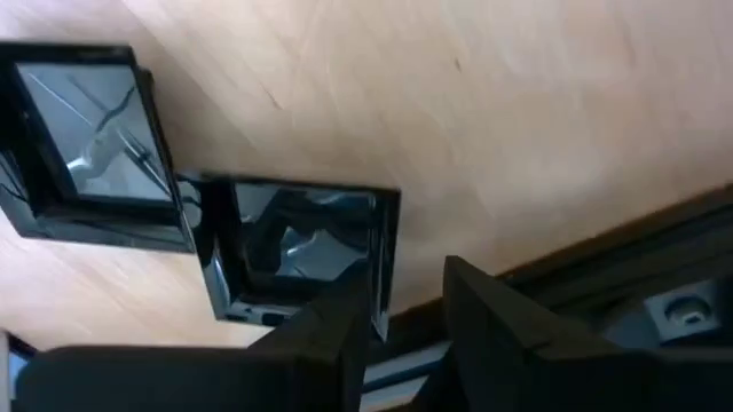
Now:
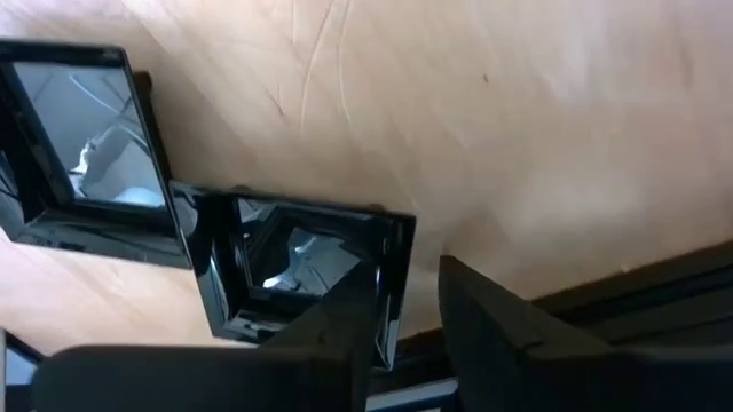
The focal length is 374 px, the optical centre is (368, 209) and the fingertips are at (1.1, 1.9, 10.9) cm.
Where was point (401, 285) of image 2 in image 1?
[391, 262]
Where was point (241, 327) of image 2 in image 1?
[241, 311]
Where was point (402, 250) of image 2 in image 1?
[389, 225]
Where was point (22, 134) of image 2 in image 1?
[28, 134]
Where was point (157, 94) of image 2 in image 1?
[159, 90]
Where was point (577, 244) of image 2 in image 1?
[549, 213]
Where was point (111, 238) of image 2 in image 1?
[115, 230]
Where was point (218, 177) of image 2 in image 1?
[219, 165]
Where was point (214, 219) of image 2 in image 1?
[216, 205]
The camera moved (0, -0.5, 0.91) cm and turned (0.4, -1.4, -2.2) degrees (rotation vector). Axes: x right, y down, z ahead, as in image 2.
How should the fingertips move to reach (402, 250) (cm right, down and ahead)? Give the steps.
Match in image 1: (389, 225)
Lens distortion: small
With the camera's turn undone = (389, 225) rotated by (-0.4, 1.4, 2.2) degrees = (398, 229)
Parallax in y = 229 - 250 = -21 px
Pixels from centre = 229 - 209 = 20 px
Depth = (focal length · move down - pixels from centre · move ahead) / parallax = (374 · (-0.5) - 20 · 0.91) / (-21) = (-187 - 18.2) / (-21) = -205.2 / (-21) = 9.8 cm
Right of the camera = (x - centre x) · depth / focal length = (402 - 368) · 9.8 / 374 = 0.9 cm
Down from the camera = (y - centre y) · depth / focal length = (250 - 209) · 9.8 / 374 = 1.1 cm
Offset = (right, down, depth) - fingertips = (0.9, 1.1, 9.8) - (1.1, 1.9, 10.9) = (-0.2, -0.8, -1.1) cm
If I closed now, would that point be between the fingertips? maybe
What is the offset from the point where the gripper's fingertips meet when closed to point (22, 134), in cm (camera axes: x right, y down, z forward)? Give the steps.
Match in image 1: (28, 134)
Lens distortion: small
With the camera's turn undone = (28, 134) rotated by (-0.4, 1.4, 2.2) degrees = (48, 126)
Parallax in x = 48 - 22 = 26 px
Pixels from centre = 48 - 368 = -320 px
Depth = (focal length · move right - pixels from centre · move ahead) / parallax = (374 · 0 - (-320) · 0.91) / 26 = (0 - (-291.2)) / 26 = 291.2 / 26 = 11.2 cm
Right of the camera = (x - centre x) · depth / focal length = (22 - 368) · 11.2 / 374 = -10.4 cm
Down from the camera = (y - centre y) · depth / focal length = (134 - 209) · 11.2 / 374 = -2.2 cm
Offset = (right, down, depth) - fingertips = (-10.4, -2.2, 11.2) - (1.1, 1.9, 10.9) = (-11.5, -4.1, 0.3) cm
If I closed now, would that point be between the fingertips? no
